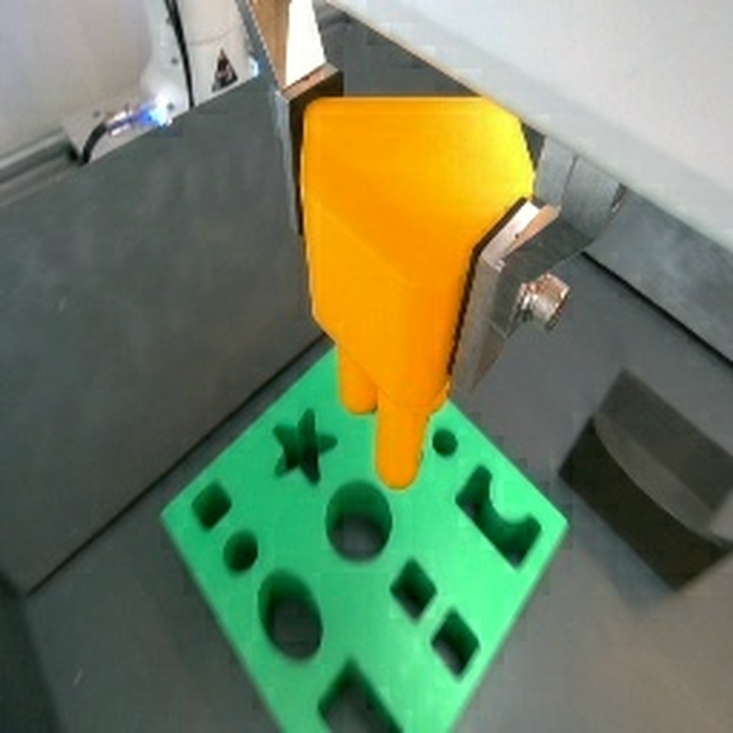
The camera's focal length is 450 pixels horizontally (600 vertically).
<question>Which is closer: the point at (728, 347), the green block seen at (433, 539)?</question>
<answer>The green block seen at (433, 539)</answer>
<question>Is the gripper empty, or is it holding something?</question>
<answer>The gripper is holding an orange object between its fingers.</answer>
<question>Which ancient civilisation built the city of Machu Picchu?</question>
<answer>The Inca civilisation</answer>
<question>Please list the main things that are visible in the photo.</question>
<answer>The photo shows an orange piece with rounded prongs, metal gripper fingers, a green board with shaped holes, a dark block with a curved cutout, dark grey panels and part of a white machine.</answer>
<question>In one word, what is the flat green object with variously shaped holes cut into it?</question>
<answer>Board</answer>
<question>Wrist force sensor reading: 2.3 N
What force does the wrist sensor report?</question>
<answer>The wrist sensor reports a force of 2.3 N.</answer>
